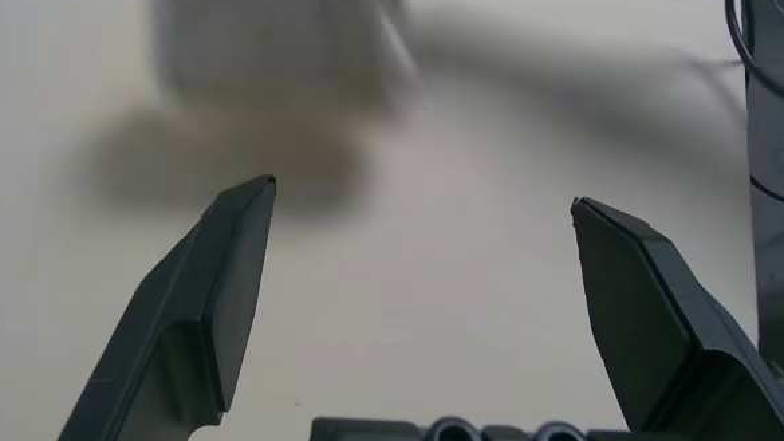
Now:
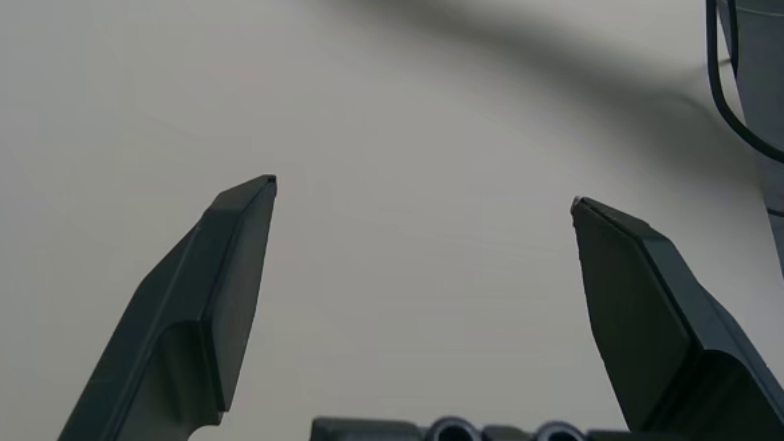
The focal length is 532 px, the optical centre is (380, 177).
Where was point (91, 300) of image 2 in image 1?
[111, 235]
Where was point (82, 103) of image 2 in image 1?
[121, 60]
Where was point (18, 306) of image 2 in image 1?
[48, 234]
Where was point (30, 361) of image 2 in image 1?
[54, 281]
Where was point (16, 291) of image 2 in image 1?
[48, 221]
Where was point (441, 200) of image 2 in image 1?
[439, 172]
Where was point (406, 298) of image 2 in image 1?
[393, 258]
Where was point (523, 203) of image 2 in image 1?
[517, 180]
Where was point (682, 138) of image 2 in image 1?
[687, 131]
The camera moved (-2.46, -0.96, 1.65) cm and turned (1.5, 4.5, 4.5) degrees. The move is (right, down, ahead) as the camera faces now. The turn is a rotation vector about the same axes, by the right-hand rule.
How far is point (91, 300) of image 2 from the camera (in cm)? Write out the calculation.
Match in image 1: (111, 235)
Lens distortion: small
Corrected for the turn = (111, 235) rotated by (-1.5, -4.5, -4.5) degrees = (61, 276)
Parallax in x = 61 - 91 = -30 px
Pixels from centre = 61 - 380 = -319 px
Depth = (focal length * move right - pixels from centre * move ahead) / parallax = (532 * (-2.46) - (-319) * 1.65) / (-30) = (-1308.72 - (-526.35)) / (-30) = -782.37 / (-30) = 26.1 cm
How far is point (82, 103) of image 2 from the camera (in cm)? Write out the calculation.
Match in image 1: (121, 60)
Lens distortion: small
Corrected for the turn = (121, 60) rotated by (-1.5, -4.5, -4.5) degrees = (60, 93)
Parallax in x = 60 - 82 = -22 px
Pixels from centre = 60 - 380 = -320 px
Depth = (focal length * move right - pixels from centre * move ahead) / parallax = (532 * (-2.46) - (-320) * 1.65) / (-22) = (-1308.72 - (-528)) / (-22) = -780.72 / (-22) = 35.5 cm
